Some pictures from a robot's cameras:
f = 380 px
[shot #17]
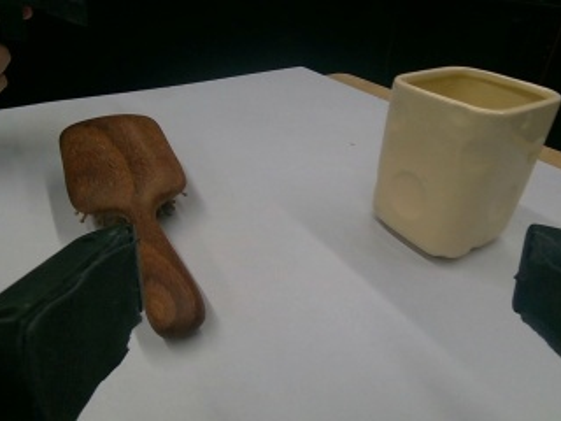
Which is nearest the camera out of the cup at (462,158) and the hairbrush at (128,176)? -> The closer one is the cup.
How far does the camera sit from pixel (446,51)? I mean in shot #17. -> Roughly 55.7 inches.
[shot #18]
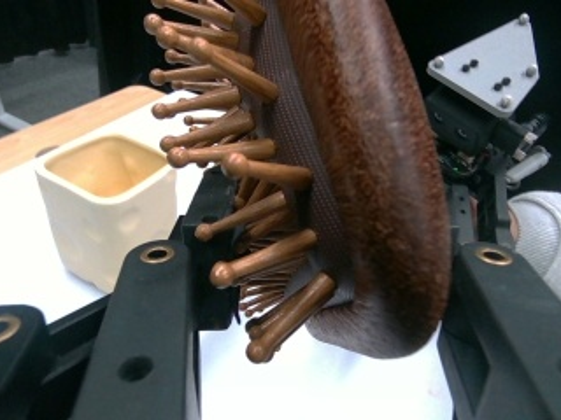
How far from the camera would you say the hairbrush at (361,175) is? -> It's roughly 2.4 inches from the lens.
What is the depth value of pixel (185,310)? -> 2.5 inches or so.
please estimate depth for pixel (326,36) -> I'd estimate 2.5 inches.
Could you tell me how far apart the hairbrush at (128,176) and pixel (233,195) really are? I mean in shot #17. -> I get 3.5 inches.
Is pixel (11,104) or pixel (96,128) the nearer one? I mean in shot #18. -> Pixel (96,128).
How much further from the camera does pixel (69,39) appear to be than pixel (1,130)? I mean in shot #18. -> My estimate is 23.9 inches.
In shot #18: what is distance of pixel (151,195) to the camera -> The camera is 11.1 inches from pixel (151,195).
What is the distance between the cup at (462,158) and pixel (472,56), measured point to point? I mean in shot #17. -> About 57.6 inches apart.
